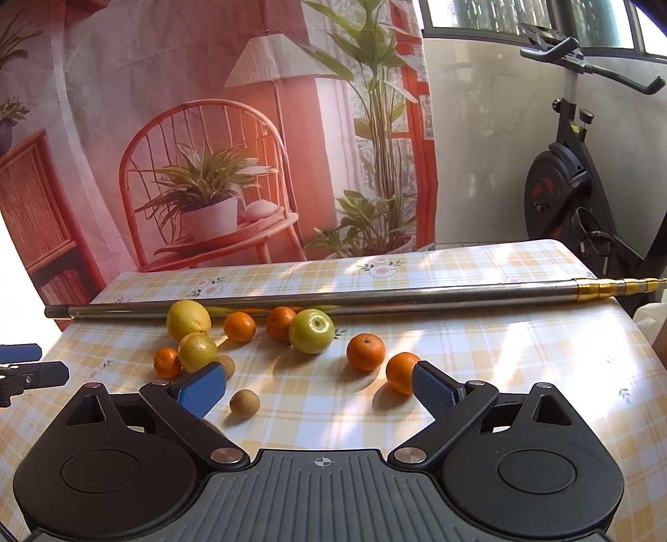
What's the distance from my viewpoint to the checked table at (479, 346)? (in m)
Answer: Around 0.287 metres.
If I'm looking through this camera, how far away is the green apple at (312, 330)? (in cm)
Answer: It's about 30.7 centimetres away.
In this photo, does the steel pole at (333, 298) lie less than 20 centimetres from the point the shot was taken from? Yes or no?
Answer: no
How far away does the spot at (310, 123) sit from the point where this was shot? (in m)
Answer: Estimated at 0.692 metres.
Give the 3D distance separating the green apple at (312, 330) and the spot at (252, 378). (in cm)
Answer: The distance is about 8.2 centimetres.
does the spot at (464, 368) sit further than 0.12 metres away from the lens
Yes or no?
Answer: yes
